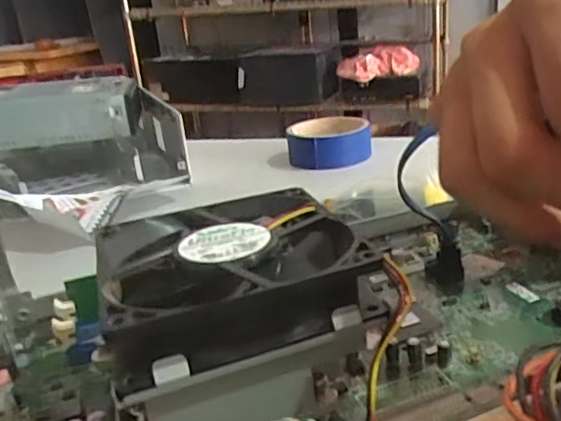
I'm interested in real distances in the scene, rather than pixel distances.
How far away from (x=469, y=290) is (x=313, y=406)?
0.438 ft

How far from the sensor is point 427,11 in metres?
2.303

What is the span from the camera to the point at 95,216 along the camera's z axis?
46.1cm

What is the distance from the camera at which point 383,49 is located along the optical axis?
7.511 ft

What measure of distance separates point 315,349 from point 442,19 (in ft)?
7.954

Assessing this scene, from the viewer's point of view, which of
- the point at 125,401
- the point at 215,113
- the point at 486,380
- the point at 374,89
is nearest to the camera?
the point at 125,401

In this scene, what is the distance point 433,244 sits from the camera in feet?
1.162

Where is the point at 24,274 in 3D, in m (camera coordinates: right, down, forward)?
(-0.190, 0.048, 0.454)

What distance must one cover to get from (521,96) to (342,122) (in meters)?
0.481

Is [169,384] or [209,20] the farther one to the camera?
[209,20]

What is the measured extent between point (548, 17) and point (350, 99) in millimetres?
2182

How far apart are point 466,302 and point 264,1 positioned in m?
2.280

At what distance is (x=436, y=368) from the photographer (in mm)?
240

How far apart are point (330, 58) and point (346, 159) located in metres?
1.815

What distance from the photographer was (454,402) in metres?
0.220

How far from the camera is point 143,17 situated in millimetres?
2639

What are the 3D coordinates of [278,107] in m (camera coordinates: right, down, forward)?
(-0.002, -0.459, 2.551)

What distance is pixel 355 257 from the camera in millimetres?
193

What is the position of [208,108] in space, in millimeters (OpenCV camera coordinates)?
(-309, -447, 2550)

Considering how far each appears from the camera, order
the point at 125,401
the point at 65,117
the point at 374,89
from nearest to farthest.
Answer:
the point at 125,401 < the point at 65,117 < the point at 374,89

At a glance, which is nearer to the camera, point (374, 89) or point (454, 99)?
point (454, 99)

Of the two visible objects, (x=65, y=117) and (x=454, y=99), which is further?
(x=65, y=117)

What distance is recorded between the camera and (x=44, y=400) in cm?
26.3
